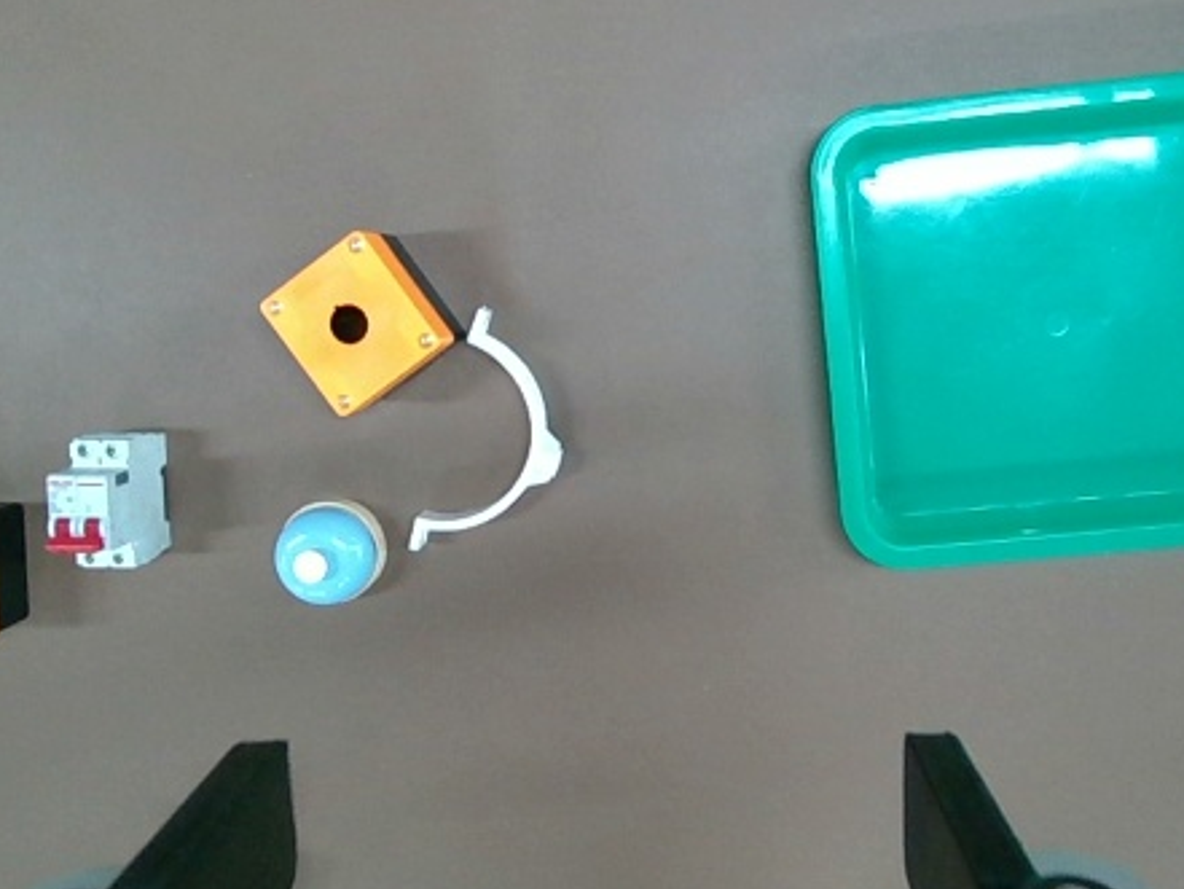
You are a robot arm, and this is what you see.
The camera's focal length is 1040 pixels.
**Tell me if the breaker located at 108,514 would slide into a 140 mm opening without touching the sides. Return a boolean.**
true

**Checking: how far is the curved white strip located at 543,460 from my camera right now in millimeters?**
615 mm

**how far is the curved white strip located at 543,460 from the breaker located at 108,514 in real life
Measure in millimeters.**
248 mm

